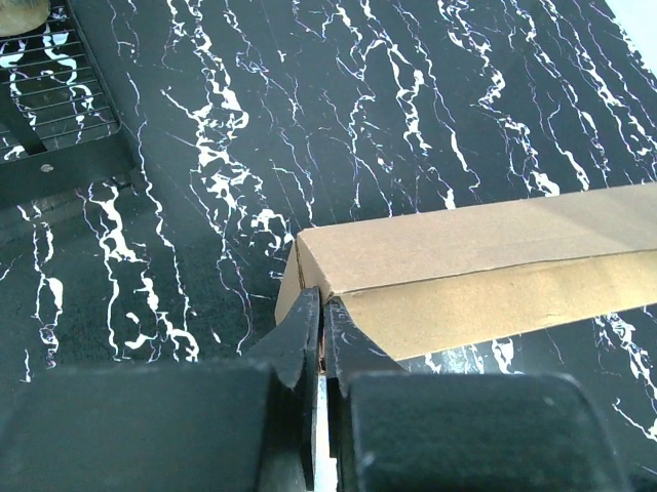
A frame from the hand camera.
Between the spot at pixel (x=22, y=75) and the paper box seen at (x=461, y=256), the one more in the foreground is the paper box seen at (x=461, y=256).
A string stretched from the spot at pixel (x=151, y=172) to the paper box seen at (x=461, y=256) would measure 310 mm.
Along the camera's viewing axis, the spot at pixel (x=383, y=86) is 452 mm out.
